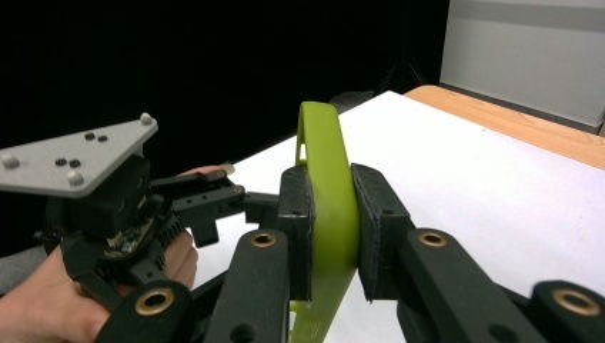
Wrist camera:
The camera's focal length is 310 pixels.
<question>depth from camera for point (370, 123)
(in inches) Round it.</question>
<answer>20 inches</answer>
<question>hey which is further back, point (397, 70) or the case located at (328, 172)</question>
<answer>Point (397, 70)</answer>
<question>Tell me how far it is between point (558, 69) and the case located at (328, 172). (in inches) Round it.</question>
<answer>61 inches</answer>
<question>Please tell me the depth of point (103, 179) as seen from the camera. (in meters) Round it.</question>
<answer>0.15 meters</answer>
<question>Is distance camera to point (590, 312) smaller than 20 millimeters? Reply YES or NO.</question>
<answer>NO</answer>
